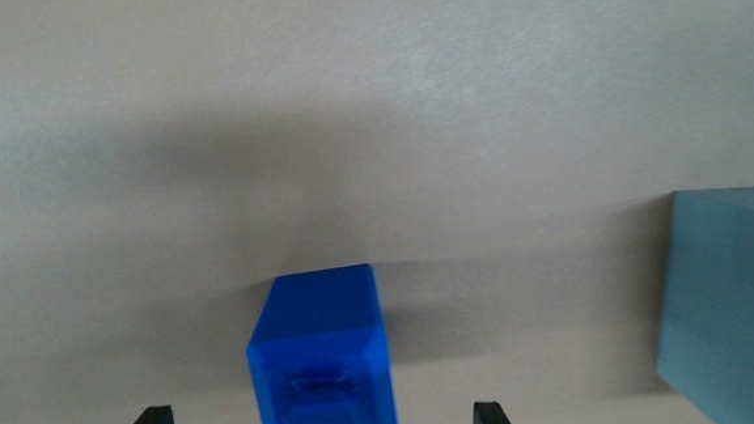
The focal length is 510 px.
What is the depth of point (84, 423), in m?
0.242
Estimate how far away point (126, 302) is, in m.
0.229
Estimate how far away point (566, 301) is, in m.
0.233
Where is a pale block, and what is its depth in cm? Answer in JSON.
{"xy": [721, 306], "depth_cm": 19.3}
